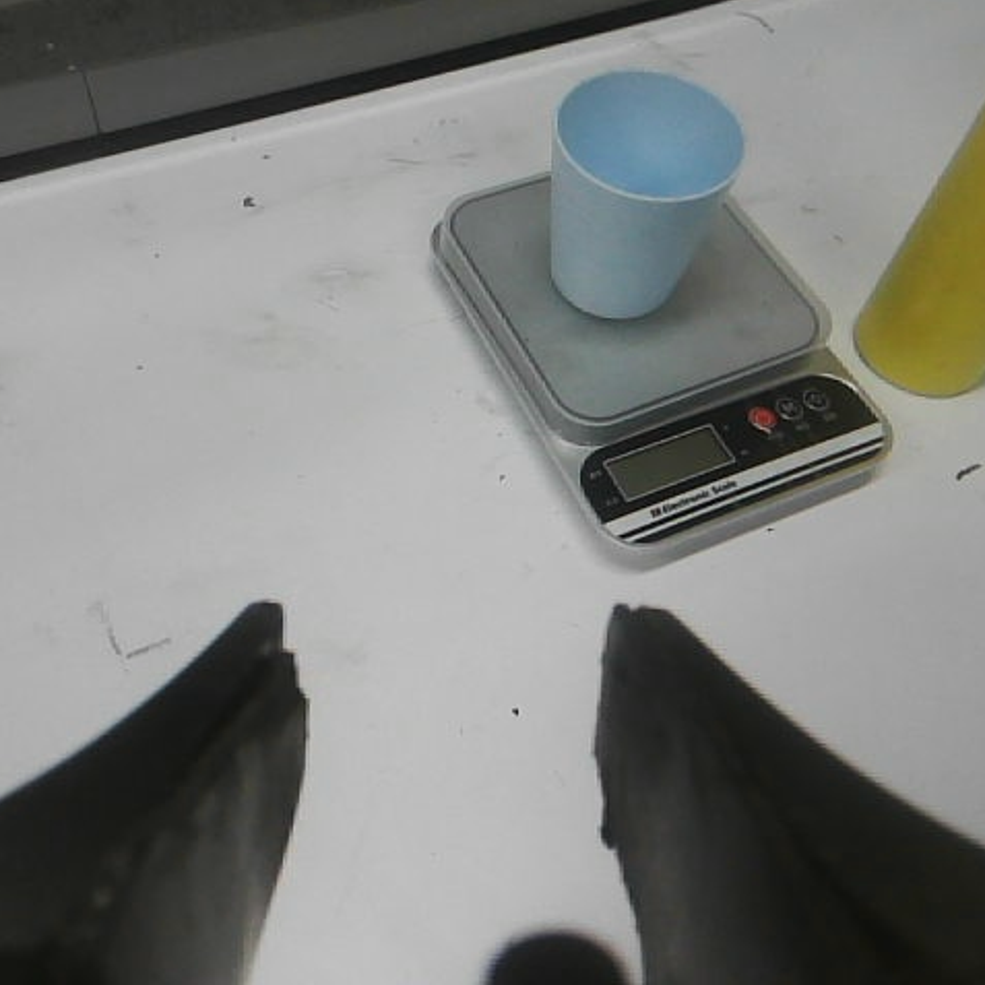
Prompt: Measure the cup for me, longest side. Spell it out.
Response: Ten centimetres

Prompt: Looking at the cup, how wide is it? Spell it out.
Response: Seven centimetres

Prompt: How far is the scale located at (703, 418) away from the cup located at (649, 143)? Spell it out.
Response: Twelve centimetres

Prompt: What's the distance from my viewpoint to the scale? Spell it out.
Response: Forty-four centimetres

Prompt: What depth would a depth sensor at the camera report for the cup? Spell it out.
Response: Forty-three centimetres

